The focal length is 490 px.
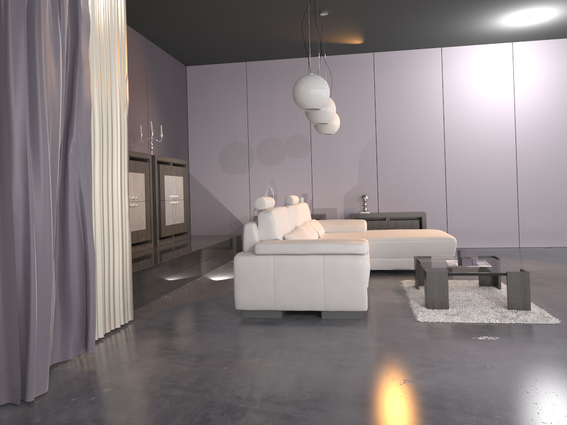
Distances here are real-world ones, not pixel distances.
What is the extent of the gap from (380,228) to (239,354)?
15.3 feet

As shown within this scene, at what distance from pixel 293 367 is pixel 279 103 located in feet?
18.8

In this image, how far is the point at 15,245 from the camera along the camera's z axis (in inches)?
84.3

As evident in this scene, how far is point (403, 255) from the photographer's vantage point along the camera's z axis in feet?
16.6

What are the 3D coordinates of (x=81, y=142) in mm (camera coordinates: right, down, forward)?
(-1088, -247, 2643)

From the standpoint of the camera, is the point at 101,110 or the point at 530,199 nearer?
the point at 101,110

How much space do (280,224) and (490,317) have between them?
1.62 m

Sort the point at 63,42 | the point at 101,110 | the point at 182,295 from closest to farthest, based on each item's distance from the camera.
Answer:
1. the point at 63,42
2. the point at 101,110
3. the point at 182,295

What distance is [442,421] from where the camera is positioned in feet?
6.06

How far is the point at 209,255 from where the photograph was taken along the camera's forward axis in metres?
5.70

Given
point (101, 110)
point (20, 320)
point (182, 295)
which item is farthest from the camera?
point (182, 295)

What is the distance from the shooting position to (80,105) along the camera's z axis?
2644 millimetres

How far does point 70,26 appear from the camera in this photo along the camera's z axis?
2678 mm

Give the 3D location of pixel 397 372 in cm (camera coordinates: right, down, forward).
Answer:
(55, 89, 236)

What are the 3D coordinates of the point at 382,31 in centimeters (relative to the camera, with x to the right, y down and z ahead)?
(131, -208, 651)

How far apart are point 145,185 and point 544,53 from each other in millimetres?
5883

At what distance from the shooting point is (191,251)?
202 inches

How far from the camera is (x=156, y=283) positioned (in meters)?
4.25

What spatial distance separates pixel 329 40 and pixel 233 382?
5.51 meters

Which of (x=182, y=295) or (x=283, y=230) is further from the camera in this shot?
(x=182, y=295)

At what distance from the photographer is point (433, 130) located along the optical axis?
7.34 m

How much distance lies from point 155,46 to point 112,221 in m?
4.26

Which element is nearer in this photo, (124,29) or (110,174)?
(110,174)
